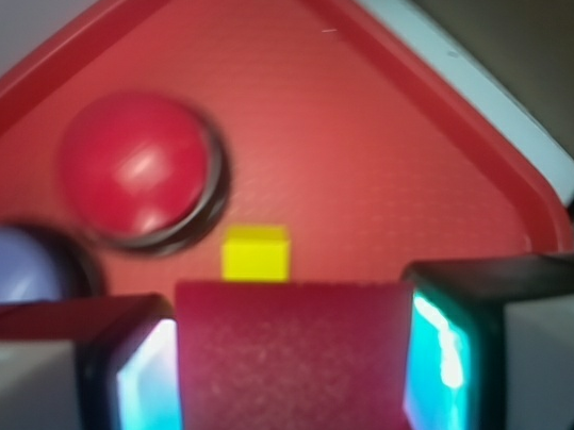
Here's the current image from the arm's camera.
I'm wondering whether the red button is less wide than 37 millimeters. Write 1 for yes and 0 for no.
0
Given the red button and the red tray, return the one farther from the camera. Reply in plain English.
The red tray sits farther back.
